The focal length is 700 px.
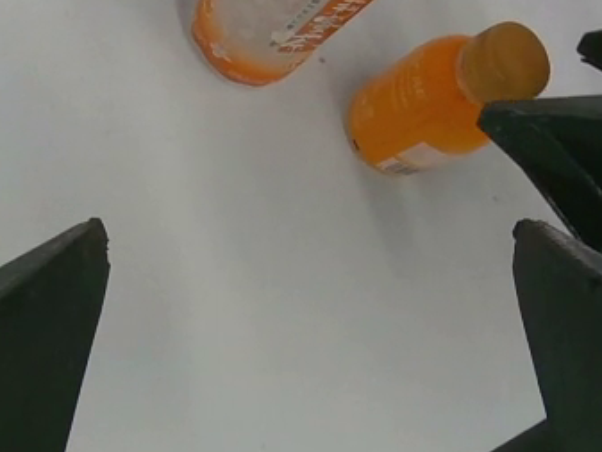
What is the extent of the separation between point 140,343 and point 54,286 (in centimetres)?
22.4

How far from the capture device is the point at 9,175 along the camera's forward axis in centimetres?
32.8

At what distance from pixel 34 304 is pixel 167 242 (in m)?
0.241

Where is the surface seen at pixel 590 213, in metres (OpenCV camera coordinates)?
(0.115, -0.005, 0.274)

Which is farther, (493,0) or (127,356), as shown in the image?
(493,0)

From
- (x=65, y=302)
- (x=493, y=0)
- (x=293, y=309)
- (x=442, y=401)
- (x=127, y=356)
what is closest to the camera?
(x=65, y=302)

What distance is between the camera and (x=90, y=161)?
0.344 metres

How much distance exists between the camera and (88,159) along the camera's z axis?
1.129 ft

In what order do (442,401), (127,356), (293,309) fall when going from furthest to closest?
1. (442,401)
2. (293,309)
3. (127,356)

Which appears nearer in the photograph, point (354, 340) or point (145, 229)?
point (145, 229)

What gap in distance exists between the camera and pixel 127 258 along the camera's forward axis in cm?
34.4

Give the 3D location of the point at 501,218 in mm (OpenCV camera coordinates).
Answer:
(129, -5, 450)

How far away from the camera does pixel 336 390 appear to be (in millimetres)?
380

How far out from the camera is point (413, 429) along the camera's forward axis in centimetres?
39.6

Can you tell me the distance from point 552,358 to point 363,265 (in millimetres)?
273

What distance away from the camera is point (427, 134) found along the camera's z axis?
0.357 metres

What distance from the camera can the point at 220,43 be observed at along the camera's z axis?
35.3 centimetres

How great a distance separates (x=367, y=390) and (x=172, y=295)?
0.119 m

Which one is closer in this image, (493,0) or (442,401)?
(442,401)

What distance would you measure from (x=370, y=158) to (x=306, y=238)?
6.0 cm

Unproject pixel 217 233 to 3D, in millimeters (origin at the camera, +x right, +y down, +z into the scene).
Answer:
(-43, 3, 366)

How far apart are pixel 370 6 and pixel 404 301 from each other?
0.186 m

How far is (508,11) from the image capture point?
488 mm
